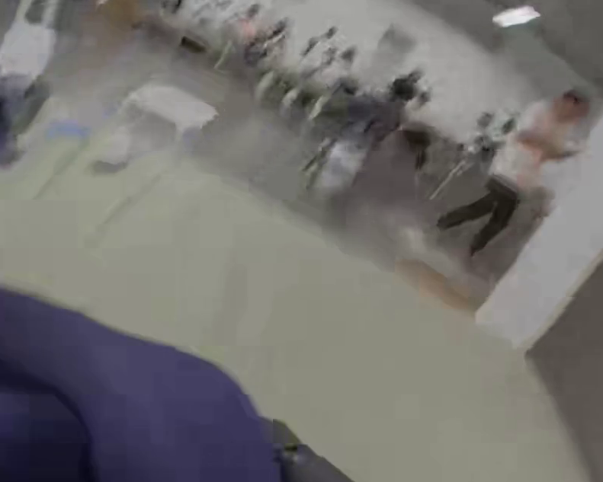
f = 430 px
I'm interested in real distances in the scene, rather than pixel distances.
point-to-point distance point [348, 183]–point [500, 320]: 1.84 m
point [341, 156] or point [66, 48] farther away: point [66, 48]
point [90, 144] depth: 0.86 m
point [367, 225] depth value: 3.41 m
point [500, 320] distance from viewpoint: 1.52 m
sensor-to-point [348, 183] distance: 3.17 m
